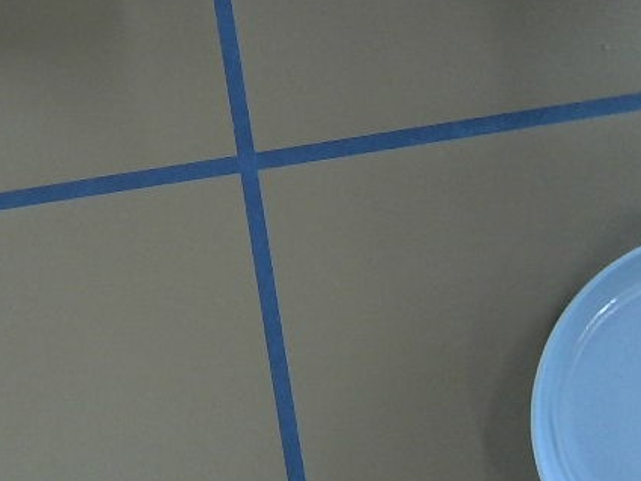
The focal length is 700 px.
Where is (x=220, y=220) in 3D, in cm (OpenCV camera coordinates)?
(-5.6, -1.1, 39.0)

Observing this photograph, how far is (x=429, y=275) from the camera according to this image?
39.3 cm

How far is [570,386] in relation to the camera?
394 millimetres

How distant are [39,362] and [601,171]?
32.9 centimetres

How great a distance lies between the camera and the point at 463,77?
39.0 cm

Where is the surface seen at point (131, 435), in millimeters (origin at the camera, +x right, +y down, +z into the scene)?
(-107, 111, 392)

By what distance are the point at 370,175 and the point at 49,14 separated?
0.666ft

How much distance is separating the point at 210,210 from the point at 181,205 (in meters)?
0.016

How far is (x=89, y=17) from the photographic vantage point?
0.386 m

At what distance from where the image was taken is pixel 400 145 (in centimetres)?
39.1

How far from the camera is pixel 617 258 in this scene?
0.395 meters

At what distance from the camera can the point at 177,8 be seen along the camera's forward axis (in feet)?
1.268

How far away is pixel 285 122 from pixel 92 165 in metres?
0.112

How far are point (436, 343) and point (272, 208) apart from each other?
11.7 cm

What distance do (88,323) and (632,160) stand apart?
1.025ft

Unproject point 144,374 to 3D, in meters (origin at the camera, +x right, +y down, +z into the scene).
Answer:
(-0.100, 0.076, 0.391)

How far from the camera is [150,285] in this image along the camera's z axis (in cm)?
39.0

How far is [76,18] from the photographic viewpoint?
0.386 m
